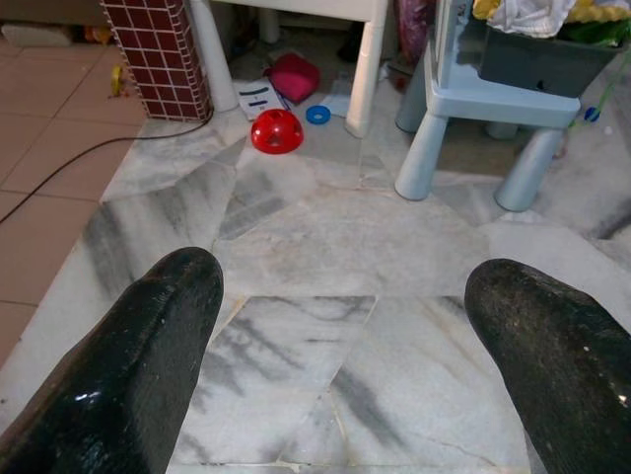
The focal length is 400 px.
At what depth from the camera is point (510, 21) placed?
69.7 centimetres

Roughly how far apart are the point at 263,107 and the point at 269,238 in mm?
464

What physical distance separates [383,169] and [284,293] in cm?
43.0

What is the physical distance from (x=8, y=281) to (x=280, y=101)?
2.691 feet

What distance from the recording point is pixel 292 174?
1038mm

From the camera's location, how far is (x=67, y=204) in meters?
0.972

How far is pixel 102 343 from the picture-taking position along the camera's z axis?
0.061 m

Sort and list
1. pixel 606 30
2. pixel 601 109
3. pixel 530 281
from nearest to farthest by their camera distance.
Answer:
1. pixel 530 281
2. pixel 606 30
3. pixel 601 109

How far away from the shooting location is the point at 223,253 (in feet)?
2.974

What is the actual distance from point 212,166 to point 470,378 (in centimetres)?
78.2

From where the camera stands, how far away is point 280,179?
102.9cm

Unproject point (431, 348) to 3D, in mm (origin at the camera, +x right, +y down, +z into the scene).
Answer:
(221, 220, 797)

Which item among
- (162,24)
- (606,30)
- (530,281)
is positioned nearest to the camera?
(530,281)

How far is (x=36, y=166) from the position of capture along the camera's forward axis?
40.91 inches

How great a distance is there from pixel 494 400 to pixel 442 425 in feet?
0.370

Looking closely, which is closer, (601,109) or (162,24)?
(162,24)

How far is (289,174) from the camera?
40.85 inches

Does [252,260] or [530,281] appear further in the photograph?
[252,260]

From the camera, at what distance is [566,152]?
1100 millimetres

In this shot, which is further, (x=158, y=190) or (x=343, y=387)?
(x=158, y=190)

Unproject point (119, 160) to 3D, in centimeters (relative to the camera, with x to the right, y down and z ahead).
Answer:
(-52.8, -20.3, 105.4)

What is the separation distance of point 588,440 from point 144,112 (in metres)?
1.289

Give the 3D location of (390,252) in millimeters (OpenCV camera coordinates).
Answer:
(162, 34, 915)
